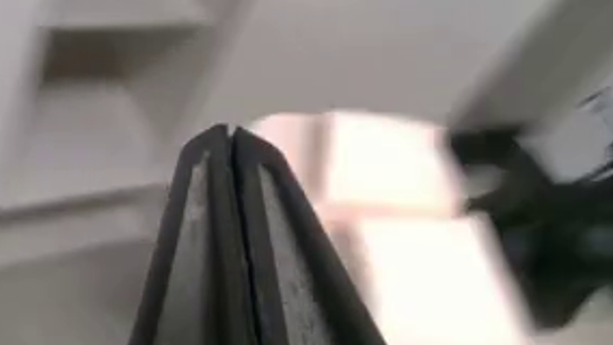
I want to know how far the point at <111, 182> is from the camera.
85.2 cm

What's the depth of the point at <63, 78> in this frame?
89.2 cm

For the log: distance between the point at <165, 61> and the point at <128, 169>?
15.1 cm

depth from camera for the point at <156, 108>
83.8 cm

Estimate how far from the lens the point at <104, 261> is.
93.4 cm

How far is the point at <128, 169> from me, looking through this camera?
86.5 cm

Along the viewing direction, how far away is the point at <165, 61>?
80.8 cm

